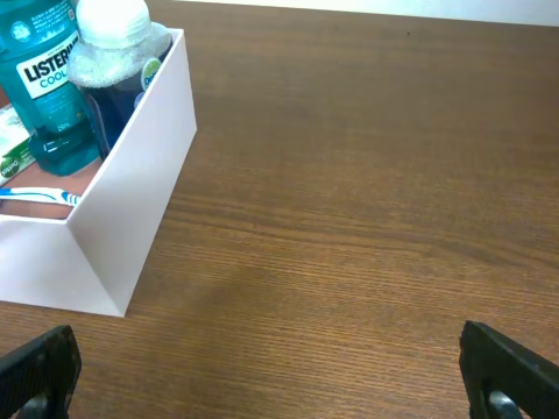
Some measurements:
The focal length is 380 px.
(1) How far away from the viewer does the point at 228,147 sit?
Solution: 337 mm
(2) How far away from the viewer does the point at 426,100 sit?
Solution: 402 mm
(3) How far away from the viewer does the point at 296,278 sit?
Solution: 252 mm
(4) How far away from the viewer does the point at 239,73 sit?
Solution: 421 mm
(5) How far away from the viewer does the point at 446,333 sit?
Solution: 233 mm
